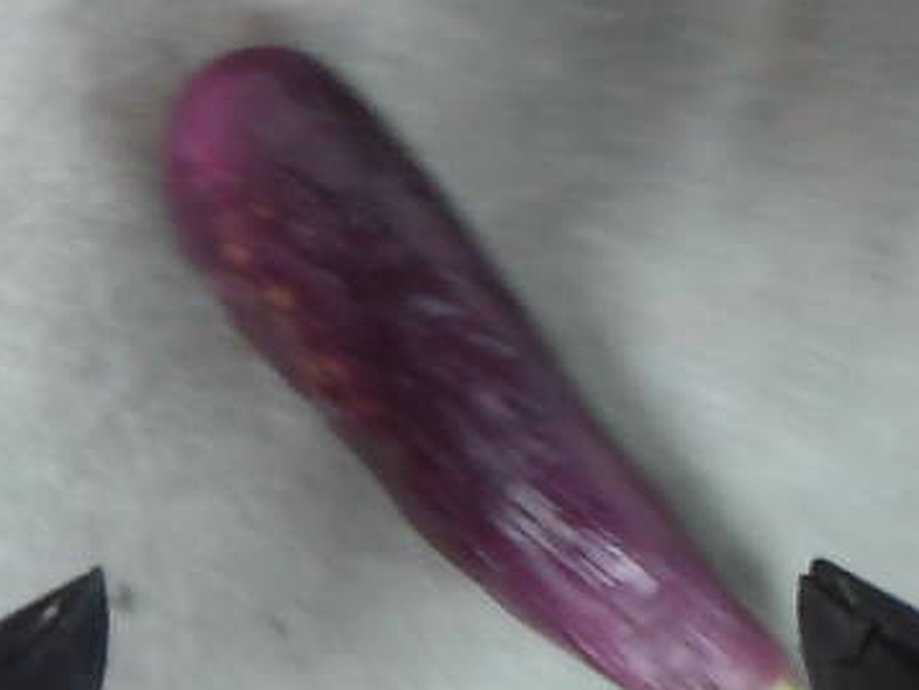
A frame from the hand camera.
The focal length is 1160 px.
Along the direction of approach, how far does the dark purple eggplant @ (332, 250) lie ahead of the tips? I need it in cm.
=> Something like 6.5 cm.
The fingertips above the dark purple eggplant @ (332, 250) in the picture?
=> No.
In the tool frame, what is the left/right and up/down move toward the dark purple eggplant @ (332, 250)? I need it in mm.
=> The gripper should go 20 mm to the left and 25 mm up.
